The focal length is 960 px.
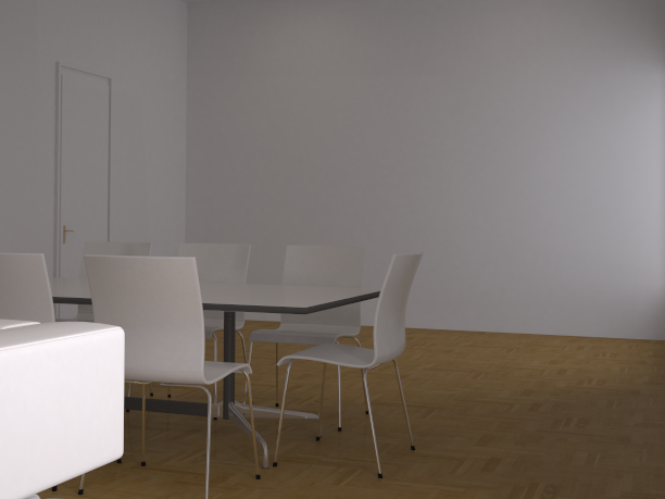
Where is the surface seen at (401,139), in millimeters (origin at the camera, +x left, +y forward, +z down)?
(-703, 9841, -1123)

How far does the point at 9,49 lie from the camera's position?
7474mm

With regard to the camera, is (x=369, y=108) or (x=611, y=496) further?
(x=369, y=108)

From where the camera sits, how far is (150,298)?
3.57m

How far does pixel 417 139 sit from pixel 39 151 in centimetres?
376

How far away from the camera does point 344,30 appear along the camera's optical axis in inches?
394

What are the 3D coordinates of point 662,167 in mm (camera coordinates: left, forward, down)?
(-3052, 9030, -759)

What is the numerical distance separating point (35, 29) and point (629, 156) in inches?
216

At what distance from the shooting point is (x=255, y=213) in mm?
10398

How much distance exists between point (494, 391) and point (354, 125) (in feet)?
14.7

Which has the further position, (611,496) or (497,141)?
(497,141)

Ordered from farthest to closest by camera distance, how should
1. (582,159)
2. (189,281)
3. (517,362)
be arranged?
1. (582,159)
2. (517,362)
3. (189,281)

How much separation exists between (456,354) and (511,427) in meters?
2.79

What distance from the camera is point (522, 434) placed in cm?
493

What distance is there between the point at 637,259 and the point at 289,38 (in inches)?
165

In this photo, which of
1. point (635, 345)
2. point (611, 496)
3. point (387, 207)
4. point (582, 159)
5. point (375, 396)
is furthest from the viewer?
point (387, 207)

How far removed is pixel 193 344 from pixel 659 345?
6170 millimetres

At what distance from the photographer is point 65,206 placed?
27.8ft

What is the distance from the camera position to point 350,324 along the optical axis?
5.37m

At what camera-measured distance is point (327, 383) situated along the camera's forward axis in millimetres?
6393

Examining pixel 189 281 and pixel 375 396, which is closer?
pixel 189 281

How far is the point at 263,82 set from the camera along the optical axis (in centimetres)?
1033

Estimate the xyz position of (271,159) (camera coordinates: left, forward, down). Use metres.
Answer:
(0.66, 10.32, -0.97)
